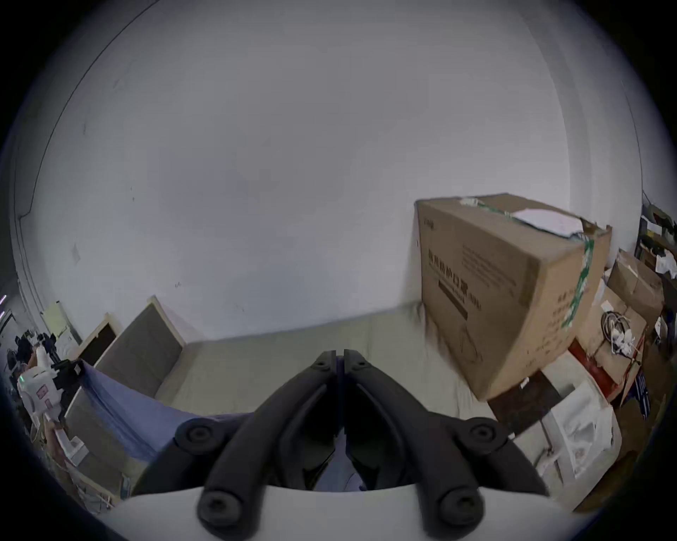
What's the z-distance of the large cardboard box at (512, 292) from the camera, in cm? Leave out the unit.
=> 31.0
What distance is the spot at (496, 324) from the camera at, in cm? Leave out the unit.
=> 37.1
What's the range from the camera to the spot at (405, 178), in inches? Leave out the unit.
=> 27.8
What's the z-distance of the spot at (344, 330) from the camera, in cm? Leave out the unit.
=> 89.8
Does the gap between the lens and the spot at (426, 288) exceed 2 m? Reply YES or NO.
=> NO
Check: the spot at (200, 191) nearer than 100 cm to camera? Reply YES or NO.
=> YES
